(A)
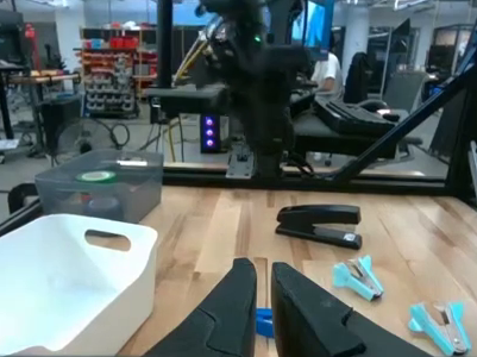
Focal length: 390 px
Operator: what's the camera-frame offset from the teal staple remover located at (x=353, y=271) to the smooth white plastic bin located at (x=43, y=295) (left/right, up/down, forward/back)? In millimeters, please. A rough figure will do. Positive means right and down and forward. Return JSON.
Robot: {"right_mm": -340, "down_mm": 10, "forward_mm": -88}
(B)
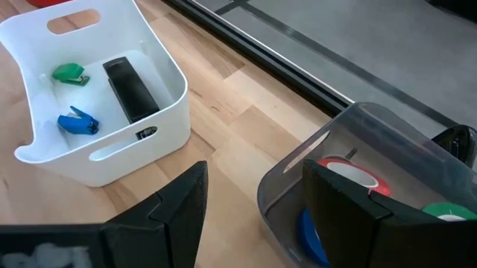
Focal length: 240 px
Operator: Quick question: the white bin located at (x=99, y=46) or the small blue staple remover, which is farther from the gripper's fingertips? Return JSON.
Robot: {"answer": "white bin"}
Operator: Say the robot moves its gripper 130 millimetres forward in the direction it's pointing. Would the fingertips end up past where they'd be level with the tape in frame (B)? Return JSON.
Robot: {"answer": true}
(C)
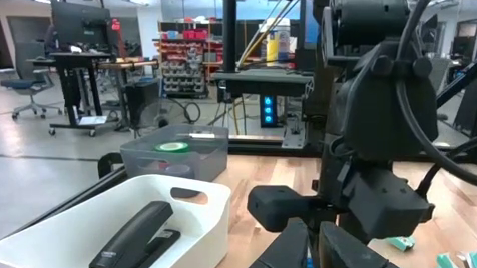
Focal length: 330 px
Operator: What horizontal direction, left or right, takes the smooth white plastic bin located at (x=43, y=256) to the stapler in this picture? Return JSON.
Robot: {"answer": "right"}
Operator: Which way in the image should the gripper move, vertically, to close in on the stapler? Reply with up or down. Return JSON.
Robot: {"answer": "down"}
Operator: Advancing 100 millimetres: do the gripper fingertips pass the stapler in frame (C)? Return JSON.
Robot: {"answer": false}
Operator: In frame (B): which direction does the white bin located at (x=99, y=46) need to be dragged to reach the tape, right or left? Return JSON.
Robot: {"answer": "right"}
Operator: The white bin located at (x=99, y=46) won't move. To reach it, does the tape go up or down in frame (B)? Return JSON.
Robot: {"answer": "up"}
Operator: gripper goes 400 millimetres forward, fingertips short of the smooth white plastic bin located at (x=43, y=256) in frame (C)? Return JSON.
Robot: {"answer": false}
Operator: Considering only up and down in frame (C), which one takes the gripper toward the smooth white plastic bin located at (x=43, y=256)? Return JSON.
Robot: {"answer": "down"}
